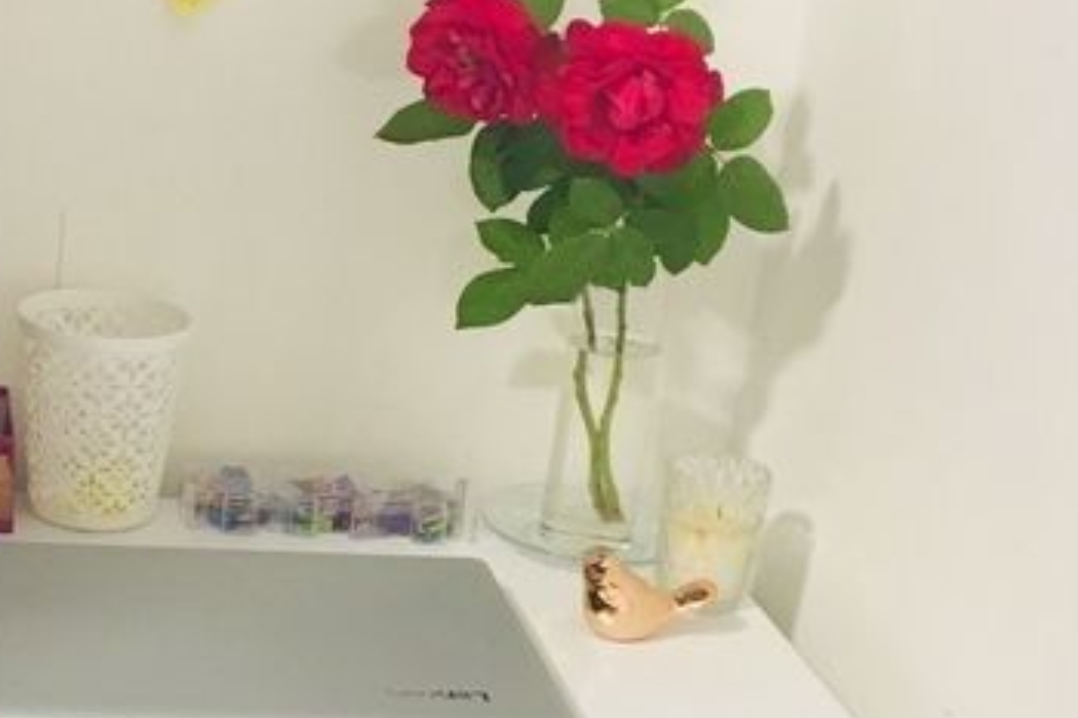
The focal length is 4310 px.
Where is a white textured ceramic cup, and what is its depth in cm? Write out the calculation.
Position in the image: (97, 405)
Edges: (87, 531), (106, 294)
Size in the image = sqrt((106 - 87)^2 + (531 - 294)^2) = 238 px
True size ≈ 14.6 cm
Distance from the camera = focal length * true size / size in the image = 4310 * 14.6 / 238 = 264.4 cm
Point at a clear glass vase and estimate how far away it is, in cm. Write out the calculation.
Position in the image: (605, 432)
Edges: (586, 553), (620, 294)
Size in the image = sqrt((620 - 586)^2 + (553 - 294)^2) = 261 px
True size ≈ 16.6 cm
Distance from the camera = focal length * true size / size in the image = 4310 * 16.6 / 261 = 274.1 cm
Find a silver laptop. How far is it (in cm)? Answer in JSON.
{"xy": [238, 654], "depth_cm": 247.0}
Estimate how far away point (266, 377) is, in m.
2.767
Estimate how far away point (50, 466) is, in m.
2.663
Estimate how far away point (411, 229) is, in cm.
274.4
